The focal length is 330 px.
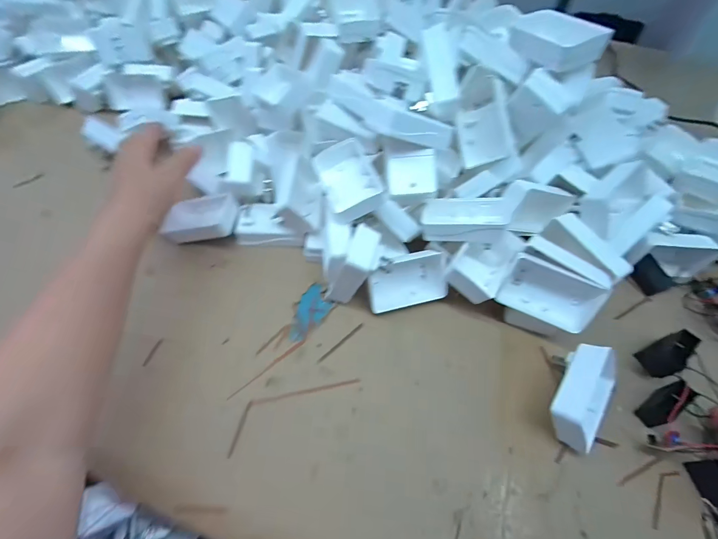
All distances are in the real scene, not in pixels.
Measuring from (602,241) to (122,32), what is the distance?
86.0 cm

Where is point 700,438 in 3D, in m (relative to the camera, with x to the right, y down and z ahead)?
(0.333, 0.165, 0.320)

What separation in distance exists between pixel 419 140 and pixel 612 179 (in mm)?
232

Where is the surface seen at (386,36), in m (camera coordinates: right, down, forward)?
(0.036, -0.306, 0.432)

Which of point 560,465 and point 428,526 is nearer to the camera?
point 428,526

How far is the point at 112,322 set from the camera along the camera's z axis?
286mm

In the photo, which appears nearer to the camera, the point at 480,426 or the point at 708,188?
the point at 480,426

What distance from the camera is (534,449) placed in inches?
12.03

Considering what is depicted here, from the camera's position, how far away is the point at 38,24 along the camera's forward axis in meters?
0.59

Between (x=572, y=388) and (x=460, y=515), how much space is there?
0.15 m

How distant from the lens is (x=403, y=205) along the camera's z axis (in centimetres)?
36.9

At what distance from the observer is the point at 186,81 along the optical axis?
58.1 cm

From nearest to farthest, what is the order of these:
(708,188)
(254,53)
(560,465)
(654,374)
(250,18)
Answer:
1. (560,465)
2. (654,374)
3. (708,188)
4. (254,53)
5. (250,18)

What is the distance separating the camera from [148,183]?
1.097 feet

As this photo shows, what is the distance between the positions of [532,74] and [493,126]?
0.200 feet

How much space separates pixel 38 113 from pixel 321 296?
0.66m

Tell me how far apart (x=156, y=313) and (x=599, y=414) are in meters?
0.47

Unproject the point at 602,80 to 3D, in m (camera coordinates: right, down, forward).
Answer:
(0.336, -0.262, 0.454)

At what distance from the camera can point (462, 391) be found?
335 millimetres

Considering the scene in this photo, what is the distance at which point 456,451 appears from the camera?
303mm

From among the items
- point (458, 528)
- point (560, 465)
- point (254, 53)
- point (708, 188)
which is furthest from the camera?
point (254, 53)

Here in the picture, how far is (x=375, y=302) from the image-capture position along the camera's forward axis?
0.37 m

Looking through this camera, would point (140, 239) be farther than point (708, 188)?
No
